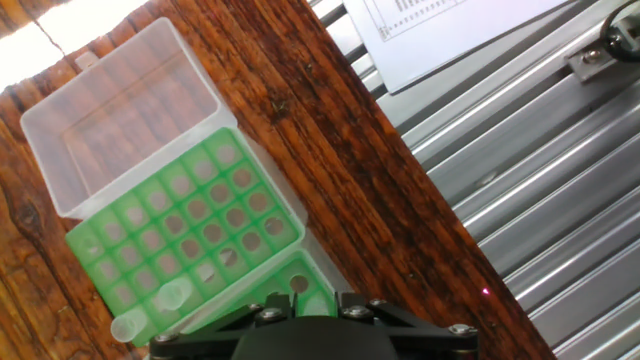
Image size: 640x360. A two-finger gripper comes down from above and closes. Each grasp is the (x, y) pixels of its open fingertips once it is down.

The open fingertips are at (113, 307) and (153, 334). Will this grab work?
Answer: Yes

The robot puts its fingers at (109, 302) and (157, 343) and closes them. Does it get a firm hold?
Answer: Yes

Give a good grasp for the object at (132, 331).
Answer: [[115, 297], [149, 353]]

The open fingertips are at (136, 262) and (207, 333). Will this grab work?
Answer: Yes

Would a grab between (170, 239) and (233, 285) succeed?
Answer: No

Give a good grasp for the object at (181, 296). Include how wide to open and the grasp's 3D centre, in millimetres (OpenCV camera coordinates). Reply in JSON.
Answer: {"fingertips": [[158, 266], [191, 320]], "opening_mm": 38, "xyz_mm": [-89, 71, 273]}

